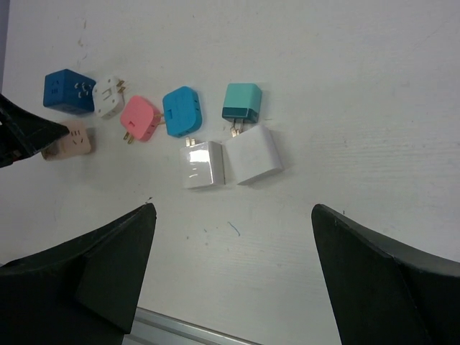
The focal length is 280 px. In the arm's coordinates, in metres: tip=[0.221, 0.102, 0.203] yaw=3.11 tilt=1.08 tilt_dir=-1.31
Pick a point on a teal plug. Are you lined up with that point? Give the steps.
Teal plug: pixel (243, 97)
Spot straight below the gripper: (315, 212)
Gap right in the picture ≈ -0.074 m
Gap up in the picture ≈ 0.136 m
Picture right, in the arm's axes = (cos(yaw), sin(yaw)) = (cos(3.11), sin(3.11)) = (-1.000, 0.032)
Picture up, in the arm's axes = (-sin(yaw), cos(yaw)) = (-0.032, -1.000)
Move = gap right * picture right + gap up * picture up = -0.074 * (-1.000, 0.032) + 0.136 * (-0.032, -1.000) = (0.070, -0.138) m
New position = tip + move = (0.221, 0.102) + (0.070, -0.138) = (0.291, -0.036) m
Distance to move = sqrt(0.070^2 + (-0.138)^2) = 0.155 m
Lined up (within 0.02 m)? 0.155 >= 0.02, so no
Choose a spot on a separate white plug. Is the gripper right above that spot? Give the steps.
Separate white plug: pixel (254, 159)
Spot straight below the gripper: (315, 212)
Gap right in the picture ≈ -0.060 m
Gap up in the picture ≈ 0.059 m
Picture right, in the arm's axes = (cos(yaw), sin(yaw)) = (cos(3.11), sin(3.11)) = (-1.000, 0.032)
Picture up, in the arm's axes = (-sin(yaw), cos(yaw)) = (-0.032, -1.000)
Move = gap right * picture right + gap up * picture up = -0.060 * (-1.000, 0.032) + 0.059 * (-0.032, -1.000) = (0.058, -0.061) m
New position = tip + move = (0.221, 0.102) + (0.058, -0.061) = (0.279, 0.041) m
Distance to move = sqrt(0.058^2 + (-0.061)^2) = 0.084 m
Lined up (within 0.02 m)? 0.084 >= 0.02, so no
